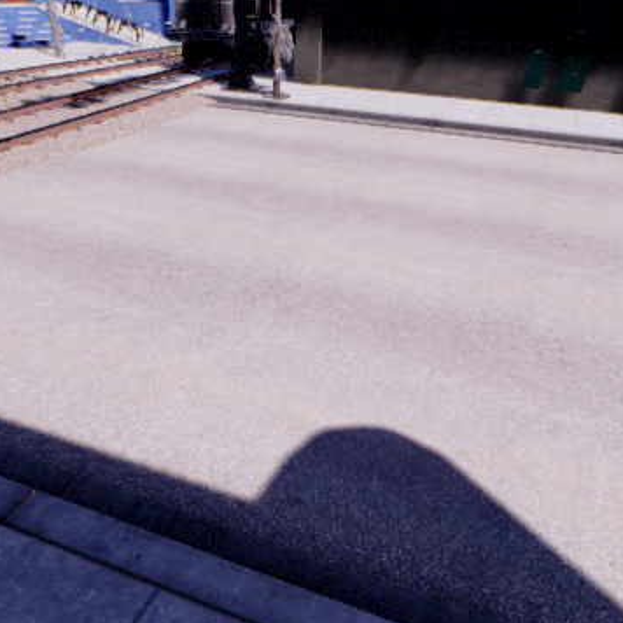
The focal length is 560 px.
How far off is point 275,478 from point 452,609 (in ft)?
5.51

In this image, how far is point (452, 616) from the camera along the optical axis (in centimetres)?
337

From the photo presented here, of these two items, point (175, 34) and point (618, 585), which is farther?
point (175, 34)

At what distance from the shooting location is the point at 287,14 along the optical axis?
2486cm

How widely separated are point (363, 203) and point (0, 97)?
12973 mm

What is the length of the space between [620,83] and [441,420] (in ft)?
56.2

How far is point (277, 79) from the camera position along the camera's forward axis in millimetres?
18264

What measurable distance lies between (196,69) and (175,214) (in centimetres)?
1590

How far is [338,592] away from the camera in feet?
11.4

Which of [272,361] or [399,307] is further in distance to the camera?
[399,307]

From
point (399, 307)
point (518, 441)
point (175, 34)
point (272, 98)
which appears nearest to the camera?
point (518, 441)

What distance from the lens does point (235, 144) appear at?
46.9ft

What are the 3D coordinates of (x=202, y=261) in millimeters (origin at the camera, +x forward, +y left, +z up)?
(8138, 1576, 671)

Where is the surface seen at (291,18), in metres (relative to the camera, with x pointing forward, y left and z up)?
(25.31, 0.89, 12.16)

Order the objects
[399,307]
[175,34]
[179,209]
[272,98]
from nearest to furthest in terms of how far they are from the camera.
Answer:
1. [399,307]
2. [179,209]
3. [272,98]
4. [175,34]

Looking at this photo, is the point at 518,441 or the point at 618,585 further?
the point at 518,441

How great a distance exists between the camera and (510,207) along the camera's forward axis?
428 inches

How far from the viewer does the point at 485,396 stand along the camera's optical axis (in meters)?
5.58

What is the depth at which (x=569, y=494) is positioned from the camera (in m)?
4.45

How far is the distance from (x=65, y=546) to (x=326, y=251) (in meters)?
6.03

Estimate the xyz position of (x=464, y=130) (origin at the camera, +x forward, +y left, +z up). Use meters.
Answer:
(16.44, -4.25, 4.93)

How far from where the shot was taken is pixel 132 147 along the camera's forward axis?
1360 cm

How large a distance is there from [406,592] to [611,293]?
5.89m
